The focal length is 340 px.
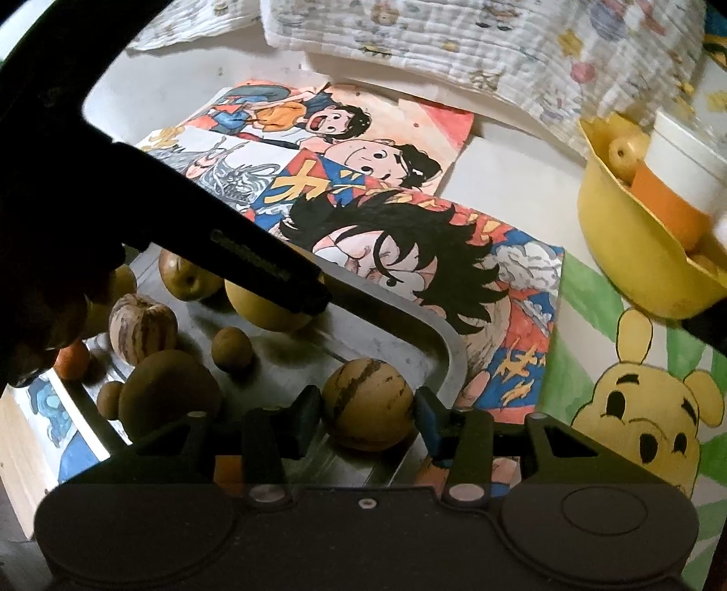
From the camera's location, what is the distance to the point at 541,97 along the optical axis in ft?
0.863

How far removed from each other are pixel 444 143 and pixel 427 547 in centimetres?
38.3

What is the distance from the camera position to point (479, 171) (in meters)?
0.319

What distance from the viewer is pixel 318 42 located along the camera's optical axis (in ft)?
0.951

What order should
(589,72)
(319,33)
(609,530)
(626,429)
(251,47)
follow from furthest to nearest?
(251,47) > (319,33) > (589,72) > (626,429) > (609,530)

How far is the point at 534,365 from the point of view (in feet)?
0.633

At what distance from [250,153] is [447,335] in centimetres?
28.2

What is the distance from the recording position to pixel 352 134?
1.156ft

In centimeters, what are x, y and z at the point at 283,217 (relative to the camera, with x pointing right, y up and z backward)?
(-7.2, 8.2, -27.7)

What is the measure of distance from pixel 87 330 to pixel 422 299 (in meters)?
0.248

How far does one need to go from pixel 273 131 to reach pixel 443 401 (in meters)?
0.359

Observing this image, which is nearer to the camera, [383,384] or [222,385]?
[383,384]

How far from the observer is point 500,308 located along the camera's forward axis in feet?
0.758

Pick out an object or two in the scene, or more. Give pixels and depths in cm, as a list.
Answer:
- yellow bowl (636, 254): 18.9 cm
- striped melon (368, 409): 12.5 cm

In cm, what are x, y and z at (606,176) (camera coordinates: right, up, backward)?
(17.0, 9.7, -18.3)

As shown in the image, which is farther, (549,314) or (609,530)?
(549,314)

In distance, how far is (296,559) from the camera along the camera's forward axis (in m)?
0.040

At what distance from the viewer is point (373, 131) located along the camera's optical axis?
35.4 centimetres
